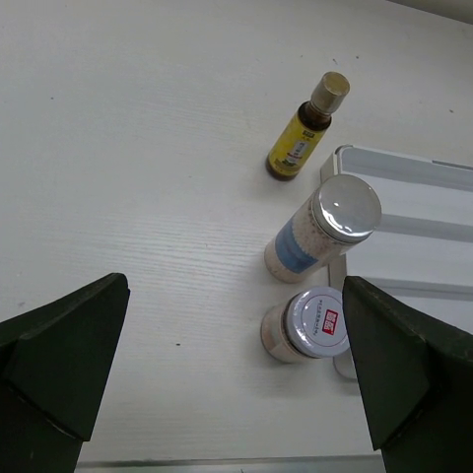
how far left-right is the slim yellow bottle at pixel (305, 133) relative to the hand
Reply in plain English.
Compared with the fingertips, the slim yellow bottle at pixel (305, 133) sits off to the side by 6.4 cm to the right.
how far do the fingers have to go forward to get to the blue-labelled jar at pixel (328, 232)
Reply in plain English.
Ignoring sideways offset, the blue-labelled jar at pixel (328, 232) is ahead of the fingertips along the approach axis by 11.9 cm.
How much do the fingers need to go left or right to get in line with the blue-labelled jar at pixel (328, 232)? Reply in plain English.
The left/right gap between the gripper fingers and the blue-labelled jar at pixel (328, 232) measures 7.0 cm to the right.
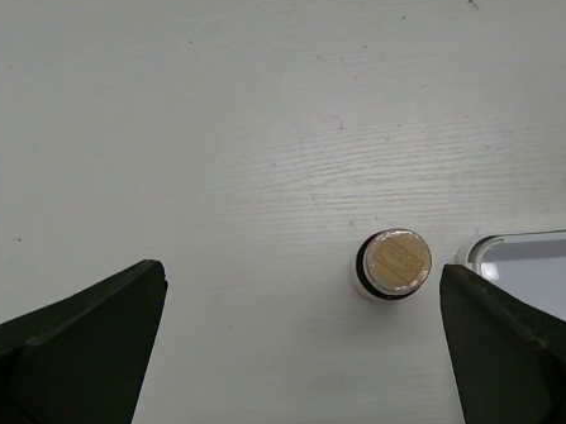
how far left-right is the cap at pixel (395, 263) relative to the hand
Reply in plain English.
Compared with the fingertips, the cap at pixel (395, 263) sits off to the side by 3.8 cm to the right.
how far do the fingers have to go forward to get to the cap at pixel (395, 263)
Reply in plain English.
Ignoring sideways offset, the cap at pixel (395, 263) is ahead of the fingertips along the approach axis by 3.7 cm.
